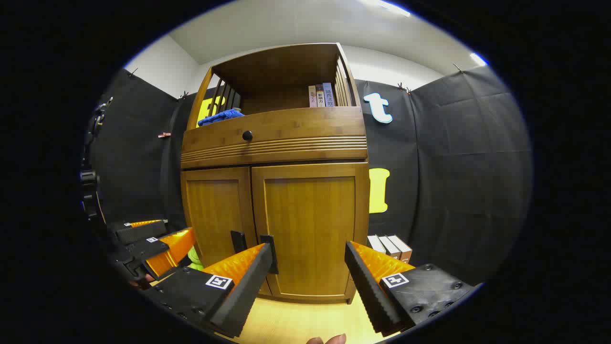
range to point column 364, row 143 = 13.3in
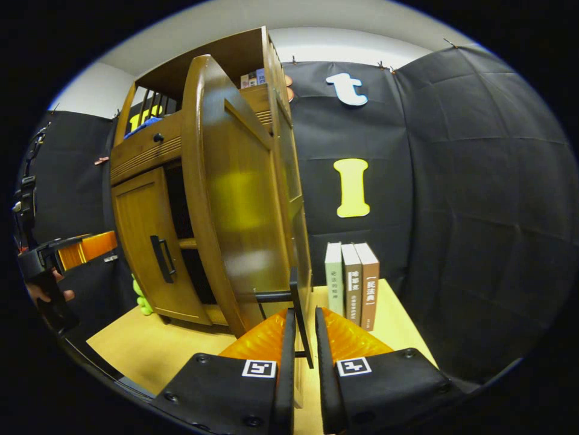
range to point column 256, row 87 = 12.8in
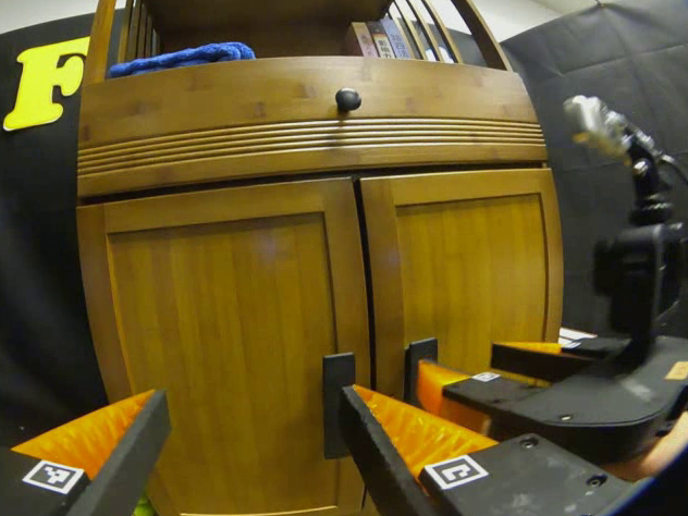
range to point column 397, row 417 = 4.9in
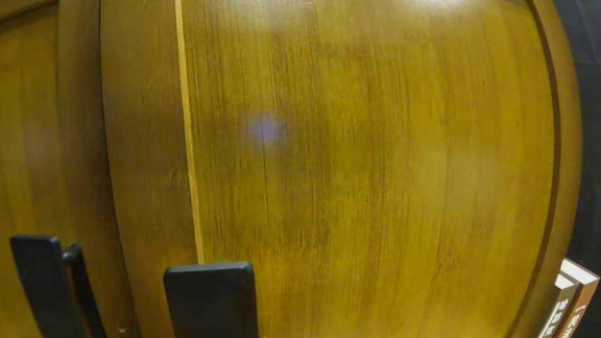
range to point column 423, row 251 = 6.5in
